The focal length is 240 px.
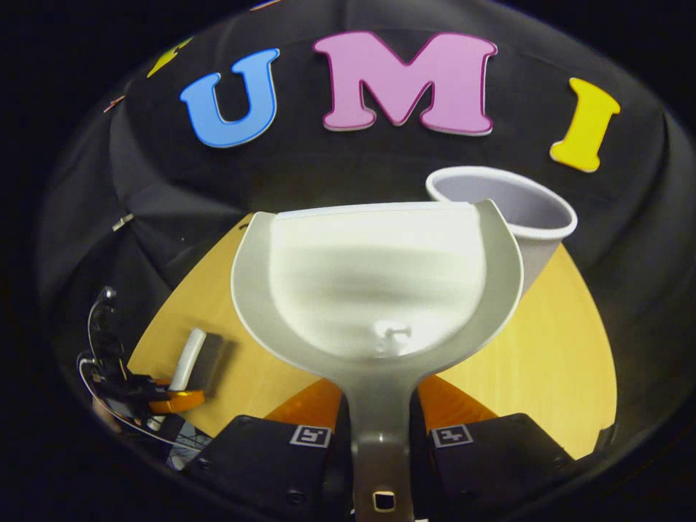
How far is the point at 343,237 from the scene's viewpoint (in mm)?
184

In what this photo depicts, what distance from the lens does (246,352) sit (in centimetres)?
39.0

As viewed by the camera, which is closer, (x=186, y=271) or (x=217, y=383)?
(x=217, y=383)

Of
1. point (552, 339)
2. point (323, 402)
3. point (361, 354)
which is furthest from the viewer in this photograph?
point (552, 339)

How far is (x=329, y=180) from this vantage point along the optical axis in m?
0.553

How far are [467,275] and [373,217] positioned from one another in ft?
0.299

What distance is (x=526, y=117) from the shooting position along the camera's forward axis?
10.52 inches

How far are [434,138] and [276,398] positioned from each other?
2.082 ft

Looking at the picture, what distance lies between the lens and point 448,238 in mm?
167

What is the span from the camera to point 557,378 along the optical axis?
0.744 feet

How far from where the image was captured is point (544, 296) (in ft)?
1.186

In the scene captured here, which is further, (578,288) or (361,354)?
(578,288)

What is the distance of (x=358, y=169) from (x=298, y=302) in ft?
1.444

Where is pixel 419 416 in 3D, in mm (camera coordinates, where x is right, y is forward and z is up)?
(29, 78, -80)

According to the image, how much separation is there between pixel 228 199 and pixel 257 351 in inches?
21.29

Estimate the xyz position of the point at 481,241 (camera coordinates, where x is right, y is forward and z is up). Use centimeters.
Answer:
(10.5, 16.0, 1.8)

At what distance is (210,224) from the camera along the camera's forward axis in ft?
2.230

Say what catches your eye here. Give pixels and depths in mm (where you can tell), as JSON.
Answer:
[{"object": "garbage bin", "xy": [517, 210]}, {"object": "dustpan", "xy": [375, 289], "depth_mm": 168}]
